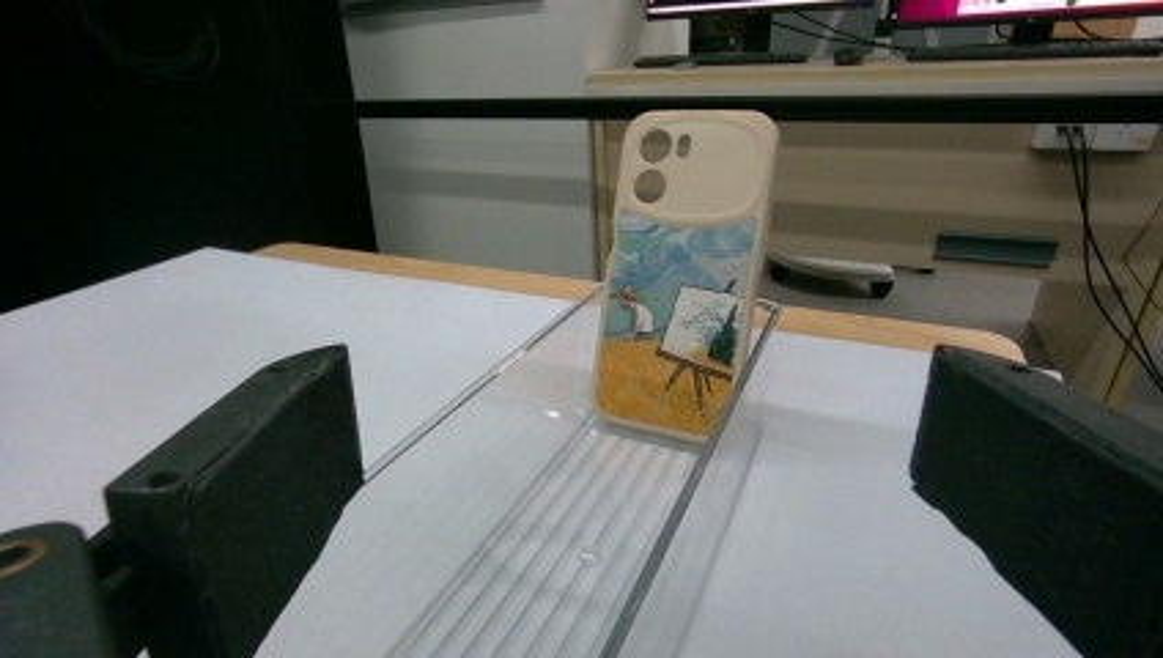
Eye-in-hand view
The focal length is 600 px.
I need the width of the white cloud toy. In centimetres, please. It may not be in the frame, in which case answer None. None
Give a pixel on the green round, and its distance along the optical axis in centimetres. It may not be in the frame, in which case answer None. None
